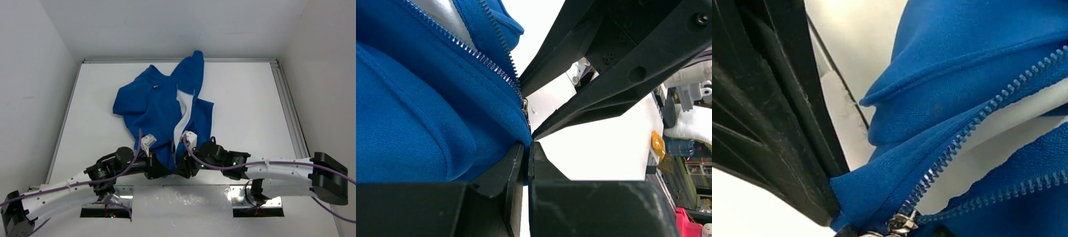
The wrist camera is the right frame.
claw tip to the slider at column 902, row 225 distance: 0.01 metres.
